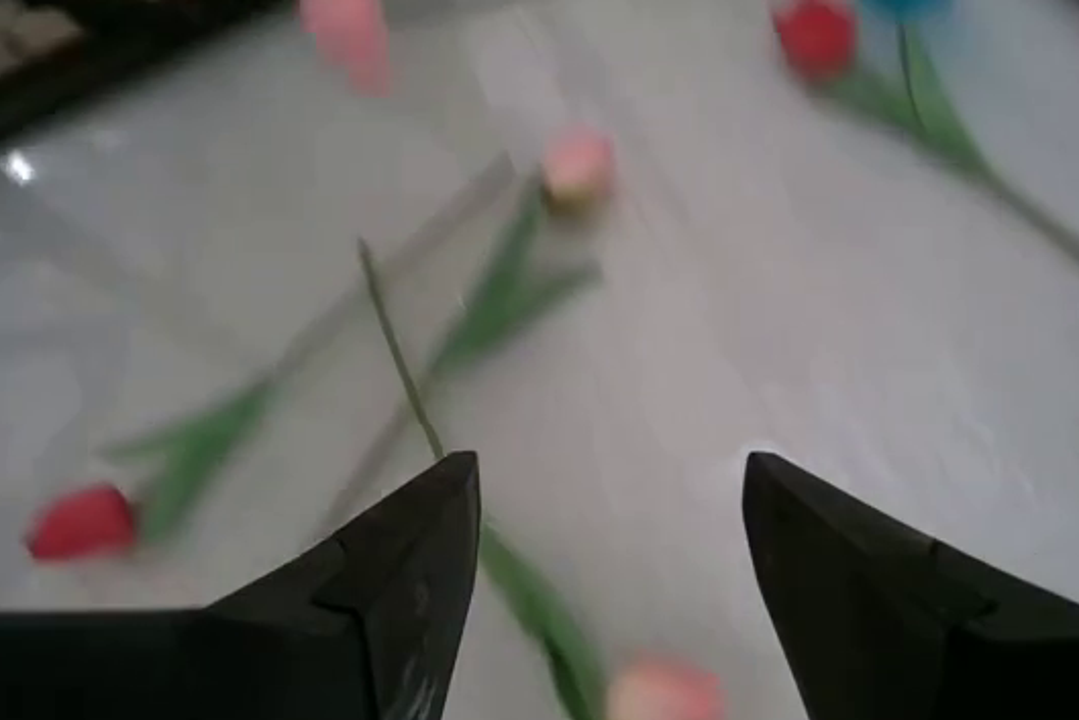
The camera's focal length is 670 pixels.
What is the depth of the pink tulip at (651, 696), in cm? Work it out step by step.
True size ≈ 4.3 cm
Edges: (606, 696), (723, 696)
Apparent size = 723 - 606 = 117 px
Depth = focal length * true size / apparent size = 670 * 4.3 / 117 = 24.6 cm
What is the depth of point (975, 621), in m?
0.058
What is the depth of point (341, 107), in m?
0.449
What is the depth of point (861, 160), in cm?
35.2
